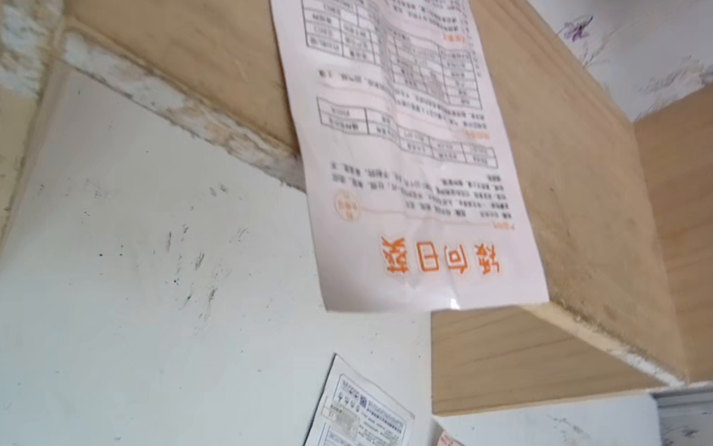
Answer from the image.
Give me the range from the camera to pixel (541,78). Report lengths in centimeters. Somewhere near 29 cm.
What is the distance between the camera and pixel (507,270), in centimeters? Depth: 18 cm.
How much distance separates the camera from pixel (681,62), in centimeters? It's about 47 cm away.
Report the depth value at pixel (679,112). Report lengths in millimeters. That's 382 mm.
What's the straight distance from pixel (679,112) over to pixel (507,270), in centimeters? Straight line: 29 cm.
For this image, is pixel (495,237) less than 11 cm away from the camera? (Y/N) N
